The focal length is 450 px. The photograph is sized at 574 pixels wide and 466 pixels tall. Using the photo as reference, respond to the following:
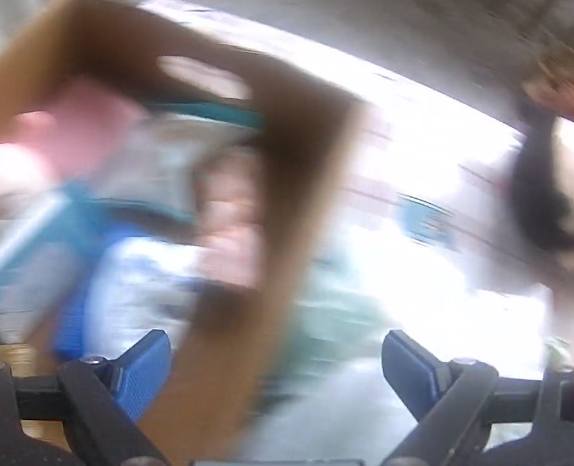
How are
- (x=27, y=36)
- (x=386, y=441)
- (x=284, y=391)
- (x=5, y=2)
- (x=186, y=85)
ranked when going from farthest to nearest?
(x=5, y=2) → (x=186, y=85) → (x=27, y=36) → (x=284, y=391) → (x=386, y=441)

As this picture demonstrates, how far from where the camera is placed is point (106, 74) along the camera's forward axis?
1.301 feet

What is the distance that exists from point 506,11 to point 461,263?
1397mm

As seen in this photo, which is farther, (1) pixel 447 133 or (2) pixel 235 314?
(1) pixel 447 133

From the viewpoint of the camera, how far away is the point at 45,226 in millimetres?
288

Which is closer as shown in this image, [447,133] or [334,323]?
[334,323]

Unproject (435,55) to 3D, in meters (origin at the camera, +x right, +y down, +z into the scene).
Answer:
(0.432, -0.512, 1.174)

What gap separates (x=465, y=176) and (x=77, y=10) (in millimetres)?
422

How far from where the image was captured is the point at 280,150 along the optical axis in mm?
397

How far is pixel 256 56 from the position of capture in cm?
33.3

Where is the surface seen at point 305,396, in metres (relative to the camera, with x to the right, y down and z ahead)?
(0.010, 0.084, 0.221)

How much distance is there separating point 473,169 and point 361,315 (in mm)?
300

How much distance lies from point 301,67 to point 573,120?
131.5 cm

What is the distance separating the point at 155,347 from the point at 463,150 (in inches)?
17.09

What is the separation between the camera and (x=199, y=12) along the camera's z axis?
1.597 ft

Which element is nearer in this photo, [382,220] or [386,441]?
[386,441]

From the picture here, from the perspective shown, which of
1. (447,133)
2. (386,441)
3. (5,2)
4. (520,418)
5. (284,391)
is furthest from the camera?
(5,2)

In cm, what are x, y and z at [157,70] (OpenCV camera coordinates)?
(-11.8, -14.9, 38.1)

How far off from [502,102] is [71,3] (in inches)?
47.01

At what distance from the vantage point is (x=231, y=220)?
0.34 meters

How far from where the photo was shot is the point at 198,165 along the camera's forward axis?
360 millimetres

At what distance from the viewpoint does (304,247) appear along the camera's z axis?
0.875 ft

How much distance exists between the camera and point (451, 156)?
458 mm
